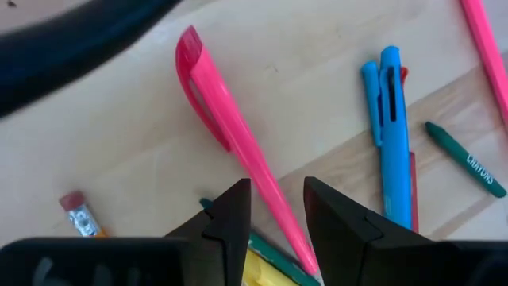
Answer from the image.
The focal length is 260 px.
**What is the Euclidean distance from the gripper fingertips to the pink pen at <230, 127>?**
About 3.5 centimeters

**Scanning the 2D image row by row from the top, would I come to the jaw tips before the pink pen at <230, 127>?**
No

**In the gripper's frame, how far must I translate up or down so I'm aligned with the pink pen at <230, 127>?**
2.4 centimeters up

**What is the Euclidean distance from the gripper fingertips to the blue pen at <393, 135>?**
About 7.1 centimeters

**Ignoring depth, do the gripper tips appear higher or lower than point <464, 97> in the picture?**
Lower

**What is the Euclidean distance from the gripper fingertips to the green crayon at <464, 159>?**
About 12.7 centimeters

